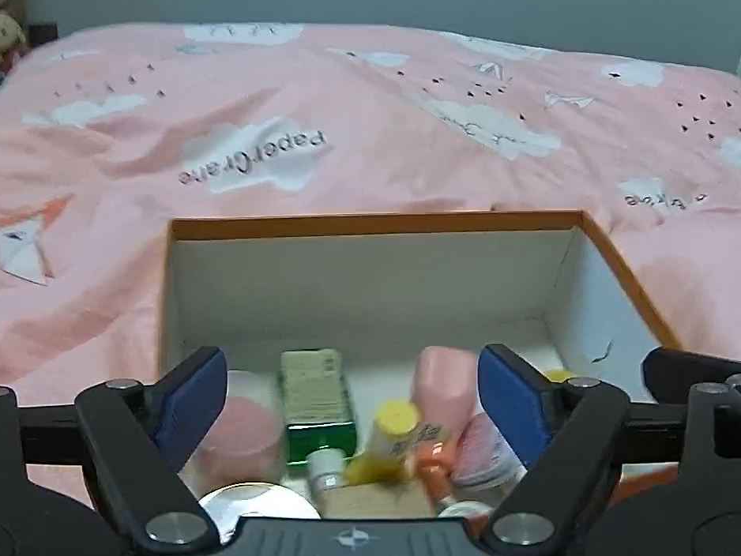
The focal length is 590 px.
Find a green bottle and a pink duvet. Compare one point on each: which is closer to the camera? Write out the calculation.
Green bottle: pixel (318, 404), depth: about 36.3 cm
Pink duvet: pixel (271, 132), depth: about 68.3 cm
Compare the depths: 36.3 < 68.3
Closer to the camera: green bottle
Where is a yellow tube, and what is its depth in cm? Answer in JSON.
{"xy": [389, 440], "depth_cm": 29.7}
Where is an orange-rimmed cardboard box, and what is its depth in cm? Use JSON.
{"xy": [374, 224], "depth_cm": 39.2}
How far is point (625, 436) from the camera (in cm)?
8.7
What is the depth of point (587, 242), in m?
0.416
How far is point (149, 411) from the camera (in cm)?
10.2
